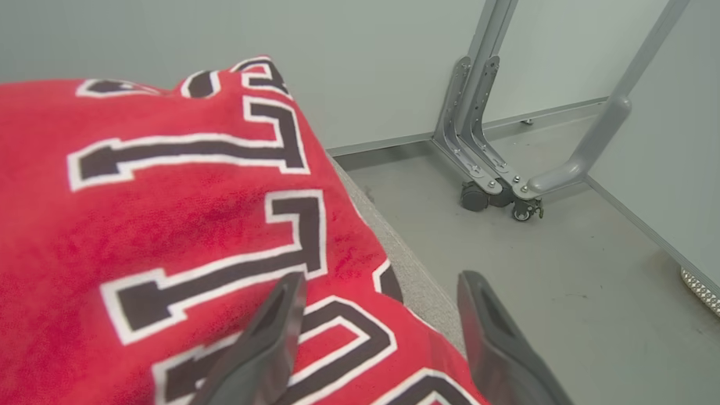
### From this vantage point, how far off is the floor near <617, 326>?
The camera is separated from the floor near <617, 326> by 0.615m.

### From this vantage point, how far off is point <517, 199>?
The camera is separated from point <517, 199> by 0.775m.

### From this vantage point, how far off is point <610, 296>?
The camera is separated from point <610, 296> by 0.663m.

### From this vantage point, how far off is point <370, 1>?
The camera is separated from point <370, 1> by 0.605m.

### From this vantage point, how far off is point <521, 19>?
The camera is separated from point <521, 19> by 0.730m.

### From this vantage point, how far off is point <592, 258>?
The camera is separated from point <592, 258> by 0.731m.

